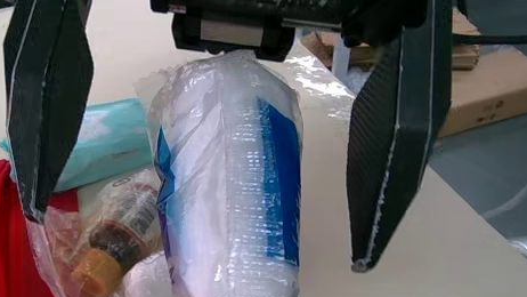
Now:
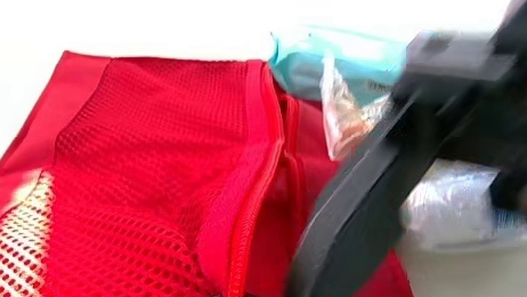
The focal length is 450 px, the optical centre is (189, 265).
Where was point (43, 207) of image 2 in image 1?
out of view
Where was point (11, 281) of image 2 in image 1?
out of view
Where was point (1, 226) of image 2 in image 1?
out of view
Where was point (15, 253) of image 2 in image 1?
out of view
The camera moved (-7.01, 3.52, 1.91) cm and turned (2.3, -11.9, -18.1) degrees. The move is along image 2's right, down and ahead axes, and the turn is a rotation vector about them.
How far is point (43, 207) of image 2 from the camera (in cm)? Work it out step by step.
Same point in image 1: out of view, so can't triangulate
Estimated depth ≈ 16.7 cm
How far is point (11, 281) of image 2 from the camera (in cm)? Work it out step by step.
Same point in image 1: out of view, so can't triangulate
Estimated depth ≈ 13.9 cm
